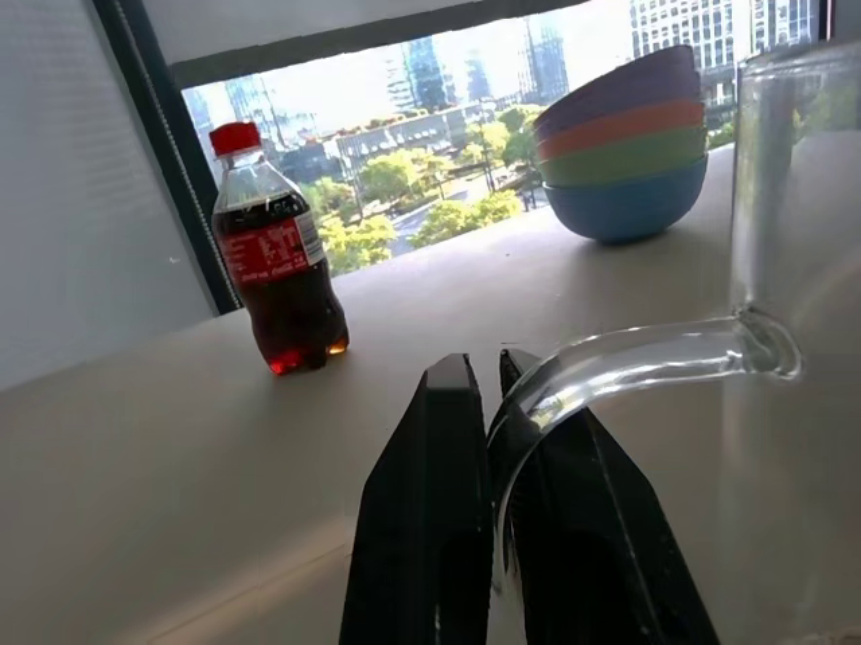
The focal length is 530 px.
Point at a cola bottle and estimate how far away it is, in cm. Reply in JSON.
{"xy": [267, 238], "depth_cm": 29.9}
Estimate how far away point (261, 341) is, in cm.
32.8
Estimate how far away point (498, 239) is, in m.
0.535
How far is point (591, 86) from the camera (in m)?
0.366
